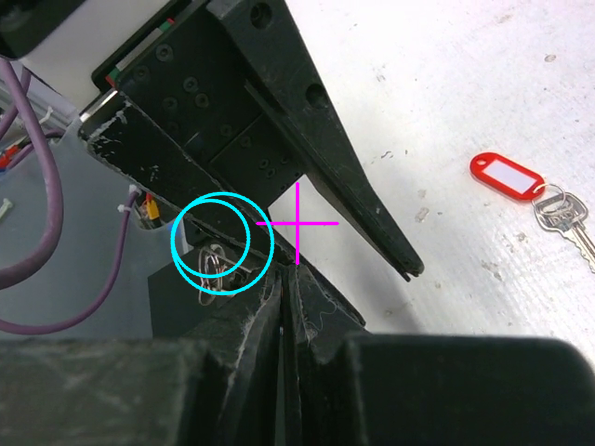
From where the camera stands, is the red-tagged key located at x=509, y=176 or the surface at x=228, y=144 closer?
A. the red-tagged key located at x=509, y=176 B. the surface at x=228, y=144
B
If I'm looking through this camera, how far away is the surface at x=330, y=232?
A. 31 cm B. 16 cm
A
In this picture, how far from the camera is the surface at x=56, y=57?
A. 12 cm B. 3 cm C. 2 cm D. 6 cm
A
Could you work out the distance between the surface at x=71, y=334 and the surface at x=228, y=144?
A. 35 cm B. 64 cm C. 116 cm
A
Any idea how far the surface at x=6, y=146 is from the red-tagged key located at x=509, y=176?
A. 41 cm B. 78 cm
B
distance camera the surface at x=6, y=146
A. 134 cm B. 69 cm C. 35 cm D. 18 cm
B
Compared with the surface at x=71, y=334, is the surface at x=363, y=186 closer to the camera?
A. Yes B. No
A
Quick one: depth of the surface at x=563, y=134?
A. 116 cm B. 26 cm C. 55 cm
B
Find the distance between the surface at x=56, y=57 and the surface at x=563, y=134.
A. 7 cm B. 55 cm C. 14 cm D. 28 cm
D
